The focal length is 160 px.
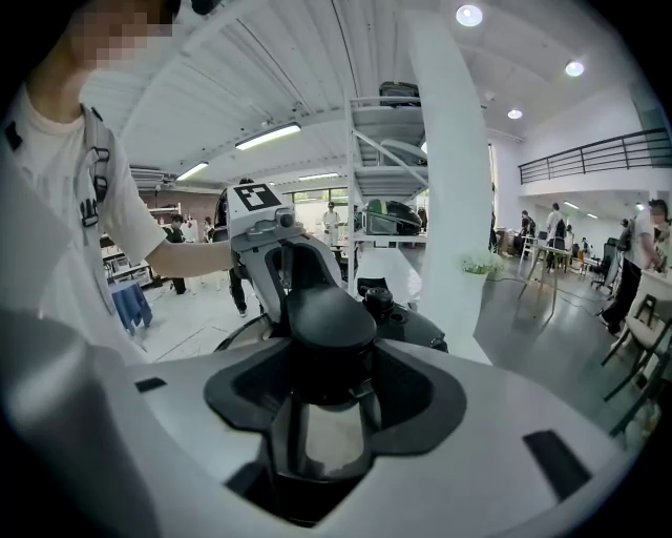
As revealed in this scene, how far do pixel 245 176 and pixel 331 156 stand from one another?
2947 millimetres

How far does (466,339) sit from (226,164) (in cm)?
534.9

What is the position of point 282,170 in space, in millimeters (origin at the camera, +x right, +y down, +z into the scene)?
(-1584, -2806, 4290)

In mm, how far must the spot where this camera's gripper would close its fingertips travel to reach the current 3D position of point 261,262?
105

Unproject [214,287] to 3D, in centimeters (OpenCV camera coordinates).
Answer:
(-247.9, 49.6, 279.0)

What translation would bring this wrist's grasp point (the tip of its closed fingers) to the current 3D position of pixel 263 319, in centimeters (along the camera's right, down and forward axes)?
(-6.0, -0.1, 2.8)

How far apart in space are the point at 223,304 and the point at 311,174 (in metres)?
4.257

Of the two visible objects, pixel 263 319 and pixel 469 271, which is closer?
pixel 263 319

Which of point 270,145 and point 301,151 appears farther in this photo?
point 301,151

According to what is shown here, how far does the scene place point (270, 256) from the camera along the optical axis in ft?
0.555

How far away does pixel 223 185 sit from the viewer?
4.468 metres

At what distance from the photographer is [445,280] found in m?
0.654

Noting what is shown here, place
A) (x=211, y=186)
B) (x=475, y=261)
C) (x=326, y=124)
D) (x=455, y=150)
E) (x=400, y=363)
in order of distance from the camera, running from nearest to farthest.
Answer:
(x=400, y=363)
(x=475, y=261)
(x=455, y=150)
(x=326, y=124)
(x=211, y=186)

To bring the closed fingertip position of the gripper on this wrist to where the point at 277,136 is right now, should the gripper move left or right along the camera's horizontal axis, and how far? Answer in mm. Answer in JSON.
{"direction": "left", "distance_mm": 883}

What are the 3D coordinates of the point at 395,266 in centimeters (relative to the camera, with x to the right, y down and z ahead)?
(67.9, 3.5, 172.8)

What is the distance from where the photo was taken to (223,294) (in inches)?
97.55

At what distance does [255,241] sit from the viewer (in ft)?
0.584

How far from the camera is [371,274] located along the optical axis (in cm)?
148.8

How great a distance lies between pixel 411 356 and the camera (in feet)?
0.214

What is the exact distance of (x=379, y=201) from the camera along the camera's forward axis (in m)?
0.953

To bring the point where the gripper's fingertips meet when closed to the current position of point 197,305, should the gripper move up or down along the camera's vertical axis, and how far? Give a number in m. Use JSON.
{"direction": "down", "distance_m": 0.637}

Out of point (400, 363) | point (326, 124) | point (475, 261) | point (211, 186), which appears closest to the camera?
point (400, 363)

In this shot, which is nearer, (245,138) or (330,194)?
(245,138)

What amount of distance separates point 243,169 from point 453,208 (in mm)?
5326

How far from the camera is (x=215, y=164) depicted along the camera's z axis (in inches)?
126.35

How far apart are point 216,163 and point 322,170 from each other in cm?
300.7

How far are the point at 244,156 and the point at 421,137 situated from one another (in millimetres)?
3980
